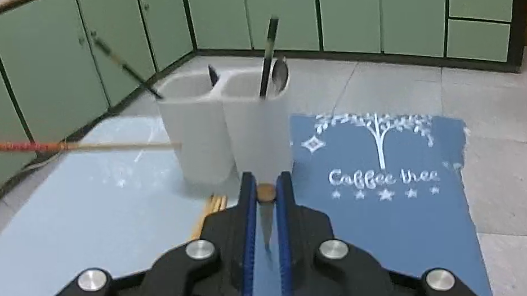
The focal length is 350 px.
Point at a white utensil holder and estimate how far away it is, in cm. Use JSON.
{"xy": [256, 123], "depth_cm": 36.1}
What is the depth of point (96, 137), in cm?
56.1
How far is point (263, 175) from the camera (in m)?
0.40
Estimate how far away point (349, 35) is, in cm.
193.3
